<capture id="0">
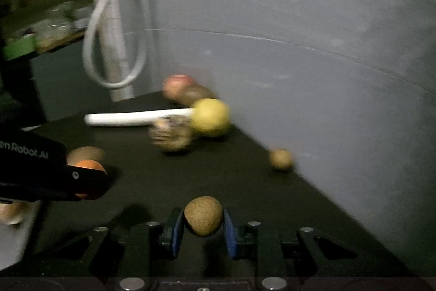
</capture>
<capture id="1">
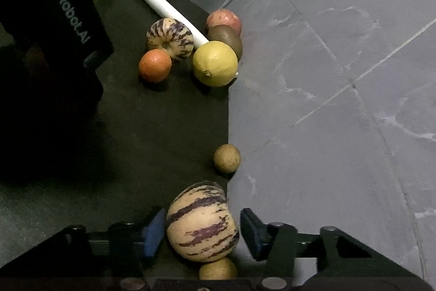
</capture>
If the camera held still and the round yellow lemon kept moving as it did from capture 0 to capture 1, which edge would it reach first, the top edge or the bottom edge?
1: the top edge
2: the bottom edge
1

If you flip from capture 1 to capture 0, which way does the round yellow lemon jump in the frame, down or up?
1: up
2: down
2

